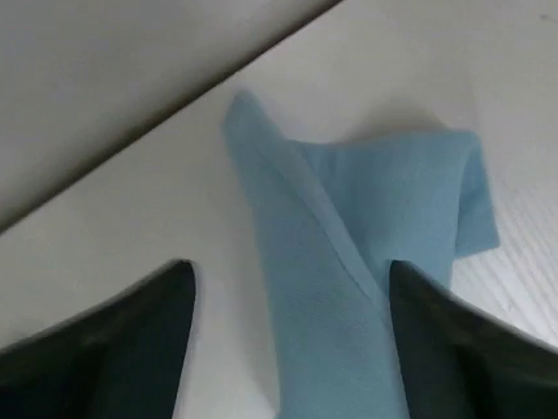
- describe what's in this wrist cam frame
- A piece of light blue fabric lies partly folded on a pale surface, with two dark gripper fingers at the bottom of the view.
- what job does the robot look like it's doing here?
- Handling or folding fabric
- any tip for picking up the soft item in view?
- Pinch a raised fold gently
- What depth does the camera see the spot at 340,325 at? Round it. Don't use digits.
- twenty-five centimetres
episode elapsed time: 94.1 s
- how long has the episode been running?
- The episode has been running for 94.1 s.
